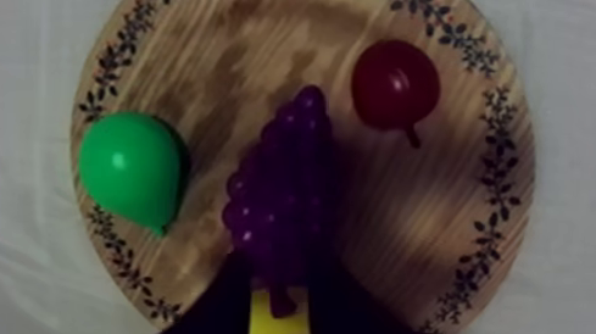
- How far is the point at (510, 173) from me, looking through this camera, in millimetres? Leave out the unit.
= 268
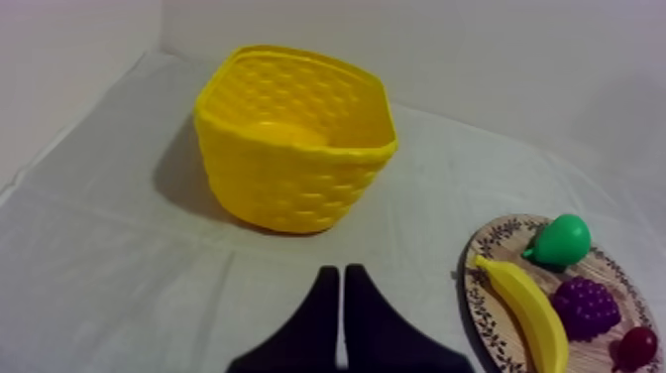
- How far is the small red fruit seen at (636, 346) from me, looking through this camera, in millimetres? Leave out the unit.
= 306
